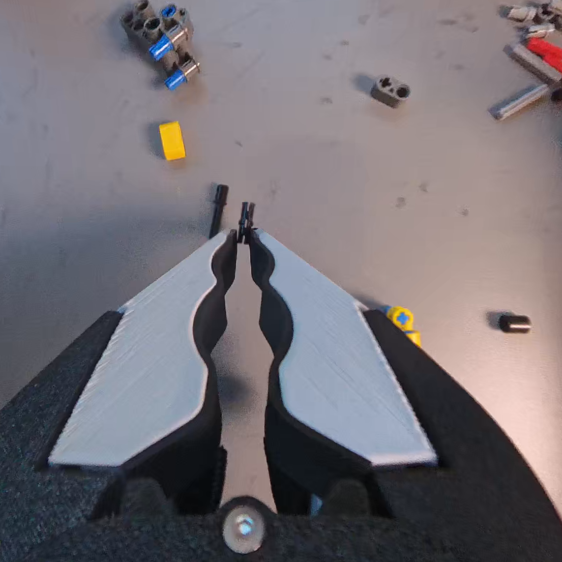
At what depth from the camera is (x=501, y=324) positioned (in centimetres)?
16.9

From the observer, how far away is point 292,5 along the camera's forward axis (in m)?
0.175

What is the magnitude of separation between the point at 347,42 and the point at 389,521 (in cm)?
18.4

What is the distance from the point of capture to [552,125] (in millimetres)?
181

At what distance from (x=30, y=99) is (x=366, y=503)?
0.195 meters

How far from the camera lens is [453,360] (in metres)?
0.171

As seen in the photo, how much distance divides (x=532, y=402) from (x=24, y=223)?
224mm

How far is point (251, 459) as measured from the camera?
0.528 ft

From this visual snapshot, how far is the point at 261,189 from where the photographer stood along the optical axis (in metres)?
0.169

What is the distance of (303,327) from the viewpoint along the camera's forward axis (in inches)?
3.61

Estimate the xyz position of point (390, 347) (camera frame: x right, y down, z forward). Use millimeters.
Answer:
(23, 14, 88)

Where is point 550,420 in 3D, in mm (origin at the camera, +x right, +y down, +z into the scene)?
(108, 57, 172)

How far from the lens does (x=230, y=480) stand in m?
0.160

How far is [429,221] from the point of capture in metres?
0.174

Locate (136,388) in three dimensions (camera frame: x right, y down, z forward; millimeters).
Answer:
(-28, 21, 74)
